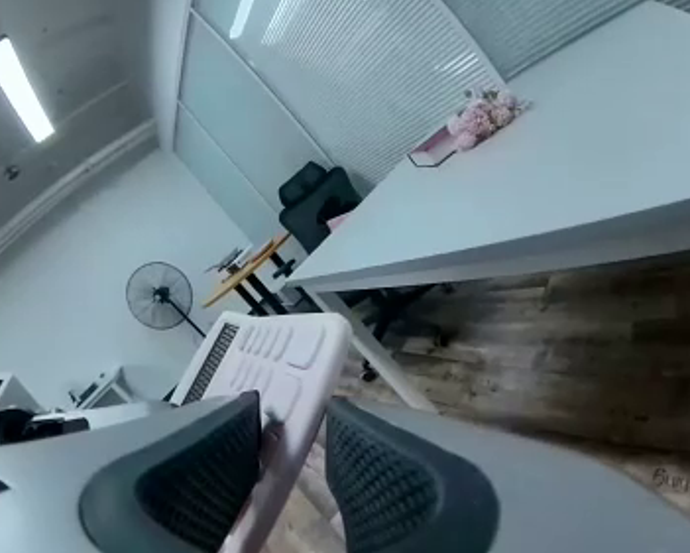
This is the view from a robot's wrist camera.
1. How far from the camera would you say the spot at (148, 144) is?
3.208 metres.
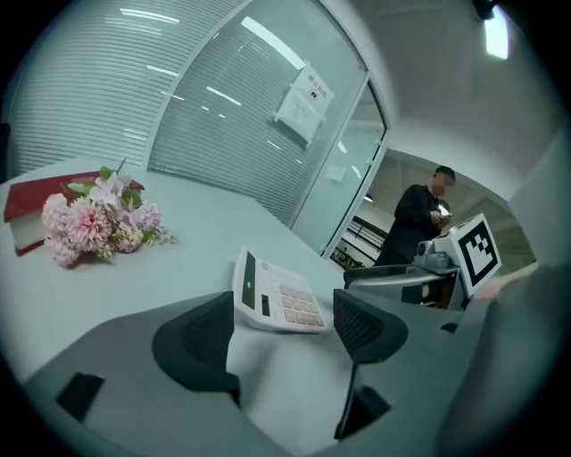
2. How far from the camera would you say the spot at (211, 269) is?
0.201 metres.
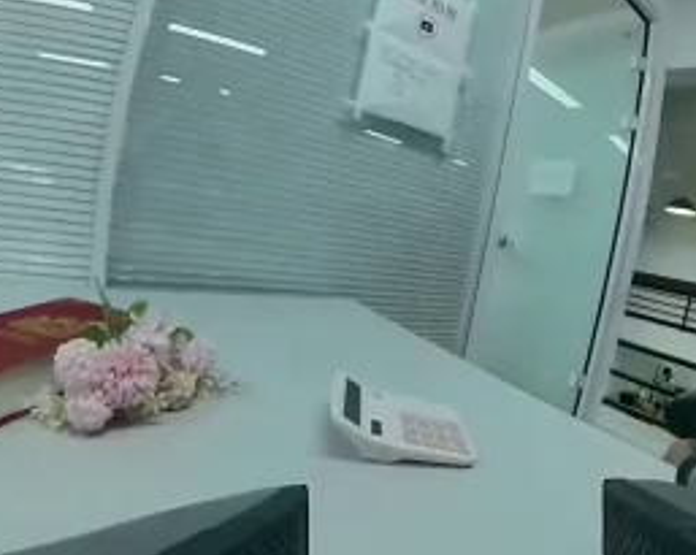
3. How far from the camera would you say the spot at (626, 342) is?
2.406 metres.
